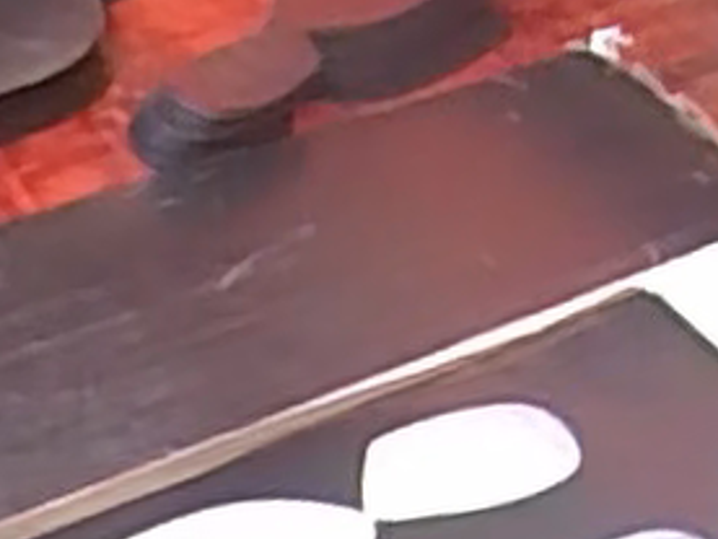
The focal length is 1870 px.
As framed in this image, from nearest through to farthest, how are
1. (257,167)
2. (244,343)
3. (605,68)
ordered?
(244,343) < (257,167) < (605,68)

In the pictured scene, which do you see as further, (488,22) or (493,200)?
(488,22)

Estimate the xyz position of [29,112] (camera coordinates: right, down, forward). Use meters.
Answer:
(-0.129, -0.062, 0.727)

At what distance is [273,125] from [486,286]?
115mm

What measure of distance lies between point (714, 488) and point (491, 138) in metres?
0.237

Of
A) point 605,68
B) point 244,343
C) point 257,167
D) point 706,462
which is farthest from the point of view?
point 605,68

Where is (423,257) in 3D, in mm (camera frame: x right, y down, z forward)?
(24, -4, 695)

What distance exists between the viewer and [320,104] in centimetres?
75.8

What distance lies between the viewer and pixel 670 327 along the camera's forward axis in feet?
2.045

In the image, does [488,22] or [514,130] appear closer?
[514,130]

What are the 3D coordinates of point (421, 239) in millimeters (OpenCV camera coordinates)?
(23, -11, 701)

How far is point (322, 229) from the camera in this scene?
695mm

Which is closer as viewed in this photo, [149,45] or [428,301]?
[428,301]

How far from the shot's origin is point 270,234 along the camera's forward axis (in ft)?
2.263

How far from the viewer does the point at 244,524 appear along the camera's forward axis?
1.723 feet

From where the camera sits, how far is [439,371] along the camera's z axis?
1.915 ft

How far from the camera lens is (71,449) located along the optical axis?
59.3 cm

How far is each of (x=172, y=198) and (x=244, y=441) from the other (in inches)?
6.77

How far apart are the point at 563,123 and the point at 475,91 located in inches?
1.59

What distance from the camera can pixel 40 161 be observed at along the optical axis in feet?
2.379

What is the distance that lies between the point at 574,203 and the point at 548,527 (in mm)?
219

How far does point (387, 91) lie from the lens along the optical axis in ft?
2.591

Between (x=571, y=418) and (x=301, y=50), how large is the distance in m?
0.246
